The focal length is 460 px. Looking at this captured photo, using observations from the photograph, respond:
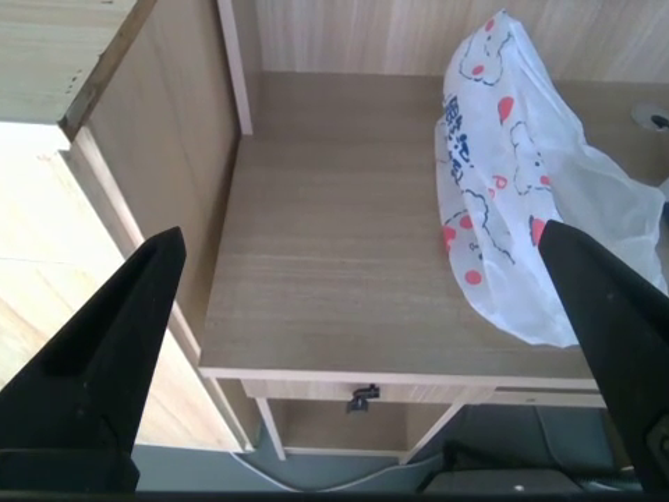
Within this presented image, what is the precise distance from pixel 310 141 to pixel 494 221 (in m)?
0.276

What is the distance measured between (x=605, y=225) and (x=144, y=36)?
1.573 feet

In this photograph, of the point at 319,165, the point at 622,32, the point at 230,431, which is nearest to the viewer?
the point at 319,165

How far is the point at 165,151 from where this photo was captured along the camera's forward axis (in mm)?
408

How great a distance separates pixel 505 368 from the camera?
46.4 centimetres

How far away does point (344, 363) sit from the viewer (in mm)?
459

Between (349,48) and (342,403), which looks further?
(342,403)

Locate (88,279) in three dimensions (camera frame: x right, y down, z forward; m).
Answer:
(-0.217, 0.026, 0.401)

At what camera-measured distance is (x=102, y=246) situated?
354mm

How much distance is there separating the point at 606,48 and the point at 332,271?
531 millimetres

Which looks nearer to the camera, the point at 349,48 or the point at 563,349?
the point at 563,349

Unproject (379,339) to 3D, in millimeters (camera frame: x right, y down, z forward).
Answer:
(44, 91, 475)

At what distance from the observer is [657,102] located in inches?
28.34

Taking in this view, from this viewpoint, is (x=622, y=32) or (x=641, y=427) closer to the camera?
(x=641, y=427)

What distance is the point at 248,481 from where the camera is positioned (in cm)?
102.8

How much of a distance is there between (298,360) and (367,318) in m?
0.084

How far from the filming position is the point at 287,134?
2.107ft

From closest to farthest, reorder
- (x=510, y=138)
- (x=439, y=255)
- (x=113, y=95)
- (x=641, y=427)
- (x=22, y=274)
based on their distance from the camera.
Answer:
(x=641, y=427) < (x=113, y=95) < (x=22, y=274) < (x=510, y=138) < (x=439, y=255)

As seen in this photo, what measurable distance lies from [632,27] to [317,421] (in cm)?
88.3

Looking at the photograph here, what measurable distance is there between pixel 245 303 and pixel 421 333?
0.607ft

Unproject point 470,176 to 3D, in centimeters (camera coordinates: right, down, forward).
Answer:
(14.3, -7.8, 50.5)

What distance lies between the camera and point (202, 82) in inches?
19.38

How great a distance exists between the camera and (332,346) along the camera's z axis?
46.8 cm
